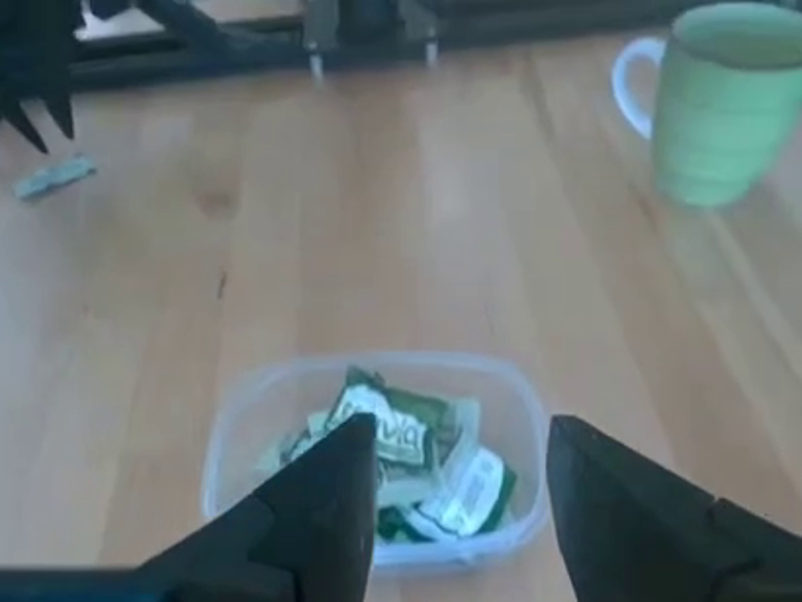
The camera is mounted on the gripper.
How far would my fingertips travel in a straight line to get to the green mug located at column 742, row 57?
Approximately 0.356 metres.
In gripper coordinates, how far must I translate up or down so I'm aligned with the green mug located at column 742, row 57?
Up 0.086 metres.
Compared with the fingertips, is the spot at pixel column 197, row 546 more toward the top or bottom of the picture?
Bottom.
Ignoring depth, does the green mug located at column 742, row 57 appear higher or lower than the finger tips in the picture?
Higher.
